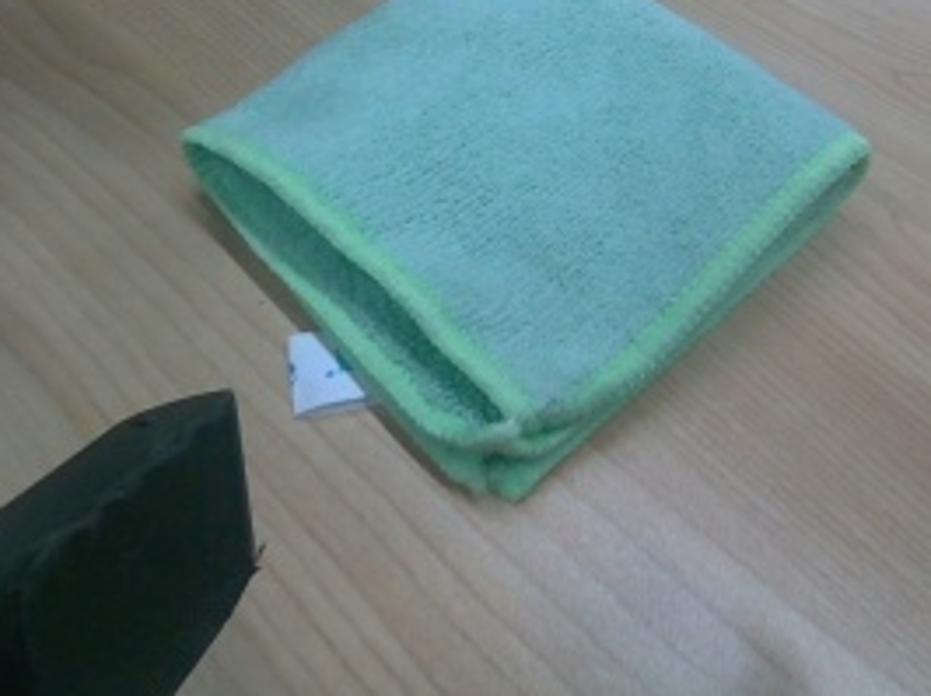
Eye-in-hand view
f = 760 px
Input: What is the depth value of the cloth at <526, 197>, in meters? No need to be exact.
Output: 0.17 meters
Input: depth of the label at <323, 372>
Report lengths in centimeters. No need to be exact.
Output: 17 centimeters
